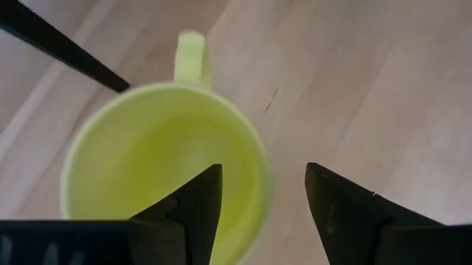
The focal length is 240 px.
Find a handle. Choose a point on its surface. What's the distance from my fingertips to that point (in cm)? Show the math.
Where the fingertips would meet: pixel (260, 176), depth ≈ 11.0 cm
Handle: pixel (192, 70), depth ≈ 11.6 cm
Forward = object depth − fingertip depth = 11.6 − 11.0 = 0.6 cm
Right of the fingertips ≈ -3.2 cm
Down from the fingertips ≈ -5.1 cm
Distance = √(forward² + right² + down²) = √(0.6² + (-3.2)² + (-5.1)²) = 6.1 cm
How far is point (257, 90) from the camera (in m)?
0.20
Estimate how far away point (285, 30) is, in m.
0.20
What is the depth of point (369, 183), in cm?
19.1
